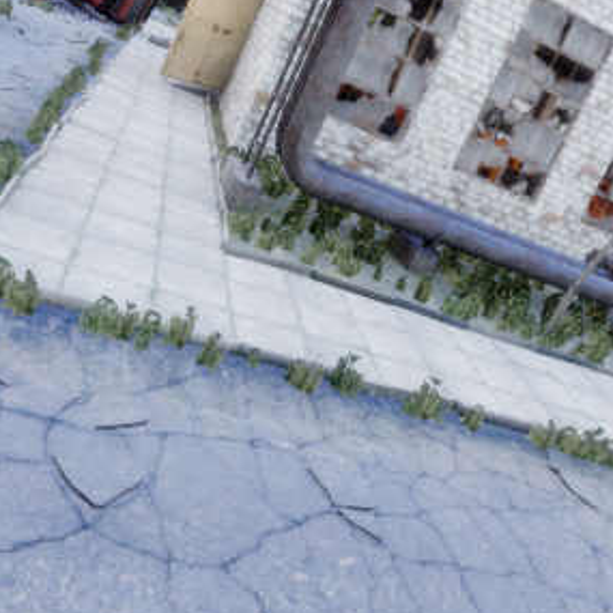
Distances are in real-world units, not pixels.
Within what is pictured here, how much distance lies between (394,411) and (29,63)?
13.2 metres

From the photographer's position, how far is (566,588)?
6886 millimetres

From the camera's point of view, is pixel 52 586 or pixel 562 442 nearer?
pixel 52 586

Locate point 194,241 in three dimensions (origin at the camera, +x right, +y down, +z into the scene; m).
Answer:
(-1.65, -1.05, 10.76)

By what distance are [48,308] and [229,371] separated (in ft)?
6.37

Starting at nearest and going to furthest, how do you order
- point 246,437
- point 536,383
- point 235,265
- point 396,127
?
1. point 246,437
2. point 235,265
3. point 536,383
4. point 396,127

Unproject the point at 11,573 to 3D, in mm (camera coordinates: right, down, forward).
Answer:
(-1722, 1518, 4831)

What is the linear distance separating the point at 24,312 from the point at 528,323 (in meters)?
9.39

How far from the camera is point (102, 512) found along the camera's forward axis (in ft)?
18.1

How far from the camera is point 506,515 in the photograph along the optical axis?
24.8 feet

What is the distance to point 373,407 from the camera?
845 cm

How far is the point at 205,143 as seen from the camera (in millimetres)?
16800

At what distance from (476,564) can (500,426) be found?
2985mm

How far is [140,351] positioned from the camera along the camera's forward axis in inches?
295

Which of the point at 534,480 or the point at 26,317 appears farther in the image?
the point at 534,480

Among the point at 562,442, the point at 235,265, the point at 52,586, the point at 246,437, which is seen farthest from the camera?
the point at 235,265

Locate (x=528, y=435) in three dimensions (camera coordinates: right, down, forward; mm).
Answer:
(2974, 1644, 9374)

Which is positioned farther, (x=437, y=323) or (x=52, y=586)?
(x=437, y=323)

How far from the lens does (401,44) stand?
33.8 meters

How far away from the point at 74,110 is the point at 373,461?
33.6 feet

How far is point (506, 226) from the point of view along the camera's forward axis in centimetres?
1903

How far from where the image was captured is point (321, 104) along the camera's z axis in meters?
12.2

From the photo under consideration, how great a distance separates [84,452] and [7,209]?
4.48 meters
